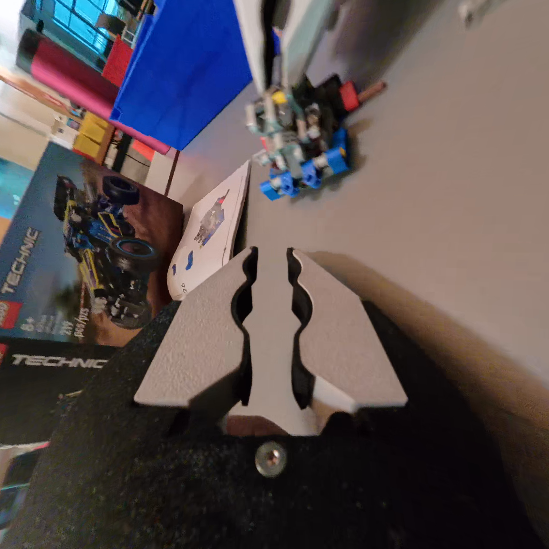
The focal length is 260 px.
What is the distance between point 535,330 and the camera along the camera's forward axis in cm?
8.5

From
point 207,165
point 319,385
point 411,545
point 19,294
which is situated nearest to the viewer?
point 411,545

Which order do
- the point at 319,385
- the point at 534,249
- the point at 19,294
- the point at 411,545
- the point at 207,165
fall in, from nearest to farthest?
the point at 411,545 < the point at 319,385 < the point at 534,249 < the point at 19,294 < the point at 207,165

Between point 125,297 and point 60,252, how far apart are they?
0.209ft

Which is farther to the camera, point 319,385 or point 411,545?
point 319,385

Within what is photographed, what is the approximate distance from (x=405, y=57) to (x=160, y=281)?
0.271 m

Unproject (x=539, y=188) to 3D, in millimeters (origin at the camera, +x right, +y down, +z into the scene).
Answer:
(94, -31, 95)

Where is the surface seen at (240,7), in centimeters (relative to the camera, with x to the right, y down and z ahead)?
(-1.8, -14.2, 14.2)

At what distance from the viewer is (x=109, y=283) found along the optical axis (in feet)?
0.802

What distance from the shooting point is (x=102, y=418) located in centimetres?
6.0

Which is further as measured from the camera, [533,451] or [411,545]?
[533,451]

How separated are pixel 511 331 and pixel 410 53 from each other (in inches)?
6.30

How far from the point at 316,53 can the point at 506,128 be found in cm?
18.5

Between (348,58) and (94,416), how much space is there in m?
0.250

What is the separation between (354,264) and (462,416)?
8.8 cm

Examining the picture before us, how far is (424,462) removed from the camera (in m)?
0.052

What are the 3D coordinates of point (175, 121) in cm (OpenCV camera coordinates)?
(-14.2, -21.7, 37.6)

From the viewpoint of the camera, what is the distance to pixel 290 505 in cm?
4.4

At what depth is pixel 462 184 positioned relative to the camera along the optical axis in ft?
0.373

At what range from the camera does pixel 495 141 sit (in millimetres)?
109

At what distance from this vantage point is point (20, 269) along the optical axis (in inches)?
7.99

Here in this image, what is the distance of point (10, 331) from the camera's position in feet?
0.614

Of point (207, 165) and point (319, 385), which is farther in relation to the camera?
point (207, 165)
